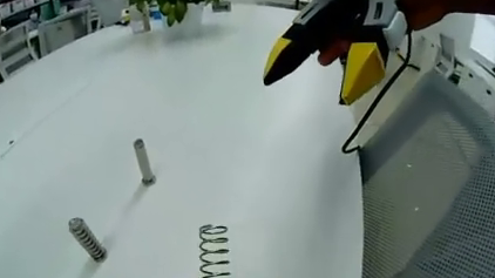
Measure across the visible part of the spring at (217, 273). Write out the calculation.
Physical size: about 2.7 cm
Endpoints: (199, 273), (230, 273)
Size in pixels = 230 - 199 = 31 px
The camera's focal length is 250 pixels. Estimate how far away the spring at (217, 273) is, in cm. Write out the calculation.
Distance = focal length * physical size / size in pixels = 250 * 2.7 / 31 = 21.8 cm
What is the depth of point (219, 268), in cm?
20.9
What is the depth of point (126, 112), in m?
0.406
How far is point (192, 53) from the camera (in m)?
0.633
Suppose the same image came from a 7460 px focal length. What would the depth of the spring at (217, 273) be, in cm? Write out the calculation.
Distance = focal length * physical size / size in pixels = 7460 * 2.7 / 31 = 649.7 cm
